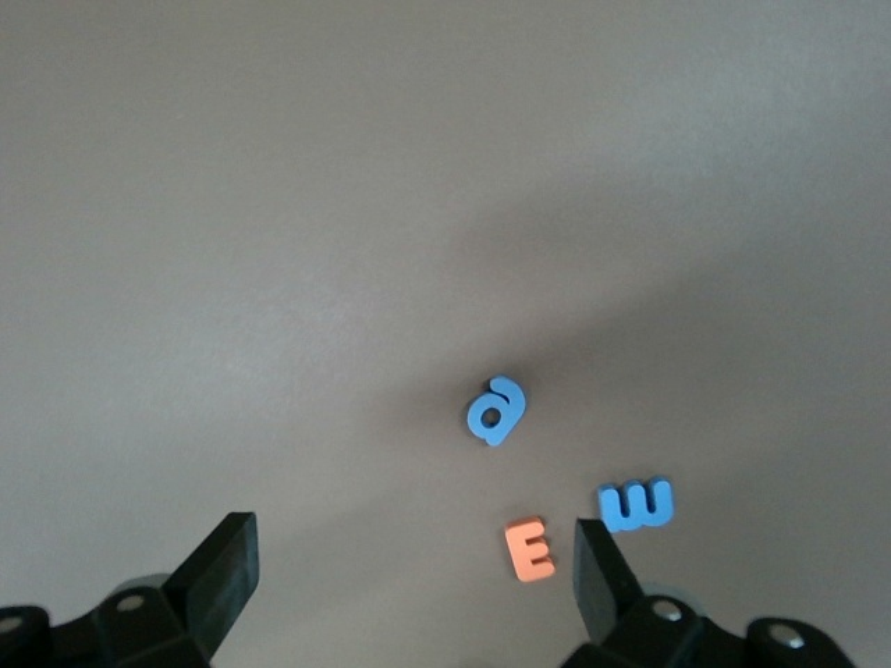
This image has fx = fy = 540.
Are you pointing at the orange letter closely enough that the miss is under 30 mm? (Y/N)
N
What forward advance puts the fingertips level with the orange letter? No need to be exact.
118 mm
